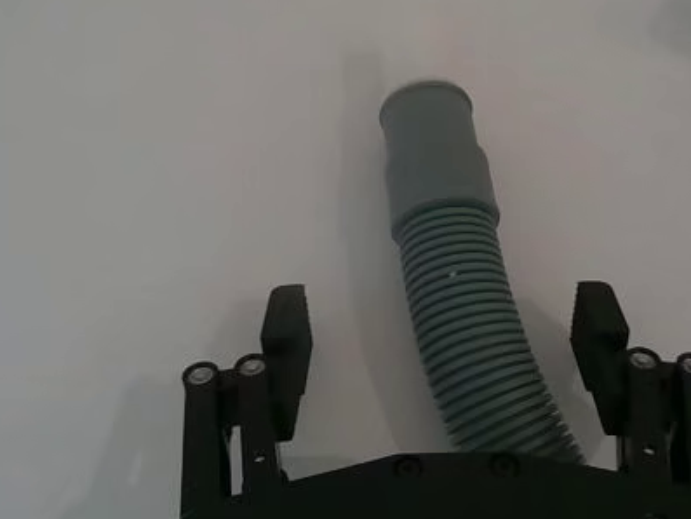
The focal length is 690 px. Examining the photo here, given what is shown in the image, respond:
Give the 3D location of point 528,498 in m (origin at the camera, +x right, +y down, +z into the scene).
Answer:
(0.029, 0.038, 0.108)

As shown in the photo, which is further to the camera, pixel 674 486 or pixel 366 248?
pixel 366 248

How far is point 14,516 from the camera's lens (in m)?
0.158

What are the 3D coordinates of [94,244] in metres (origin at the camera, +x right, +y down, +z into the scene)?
(-0.066, -0.004, 0.191)

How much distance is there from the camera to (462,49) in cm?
22.1

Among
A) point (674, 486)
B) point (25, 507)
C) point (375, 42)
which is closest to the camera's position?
point (674, 486)

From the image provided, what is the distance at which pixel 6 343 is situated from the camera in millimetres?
178

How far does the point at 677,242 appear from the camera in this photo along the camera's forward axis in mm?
185

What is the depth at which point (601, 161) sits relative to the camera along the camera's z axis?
19.9 cm

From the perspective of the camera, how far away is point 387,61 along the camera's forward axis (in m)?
0.219

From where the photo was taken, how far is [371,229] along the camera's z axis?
19.1cm

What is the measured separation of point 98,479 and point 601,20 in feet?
0.683

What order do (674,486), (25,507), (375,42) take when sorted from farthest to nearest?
(375,42) → (25,507) → (674,486)

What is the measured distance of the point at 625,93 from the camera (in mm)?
212

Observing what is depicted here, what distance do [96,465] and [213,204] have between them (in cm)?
7.2

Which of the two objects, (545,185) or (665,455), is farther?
(545,185)

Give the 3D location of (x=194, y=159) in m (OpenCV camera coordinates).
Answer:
(-0.043, -0.029, 0.202)

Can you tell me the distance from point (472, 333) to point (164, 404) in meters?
0.075

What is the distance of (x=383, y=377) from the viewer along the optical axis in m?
0.173

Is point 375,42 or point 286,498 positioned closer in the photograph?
point 286,498

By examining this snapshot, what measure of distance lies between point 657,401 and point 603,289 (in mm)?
32

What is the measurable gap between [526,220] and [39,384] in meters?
0.131

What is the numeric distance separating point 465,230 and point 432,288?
1.7cm
